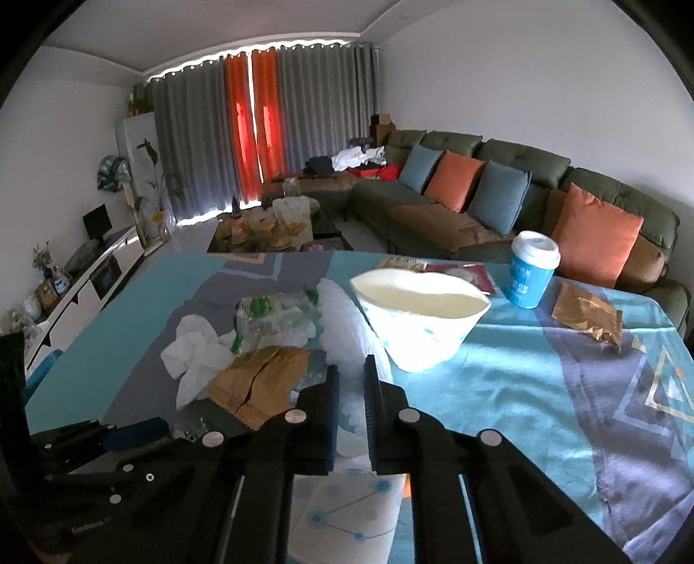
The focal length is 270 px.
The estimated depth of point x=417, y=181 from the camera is 194.4 cm.
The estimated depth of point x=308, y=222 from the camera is 109.5 cm.
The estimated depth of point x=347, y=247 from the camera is 104.3 cm.
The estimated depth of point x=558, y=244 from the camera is 91.0 cm.
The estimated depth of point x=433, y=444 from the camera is 6.1 cm.
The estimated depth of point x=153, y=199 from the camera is 252.4 cm.
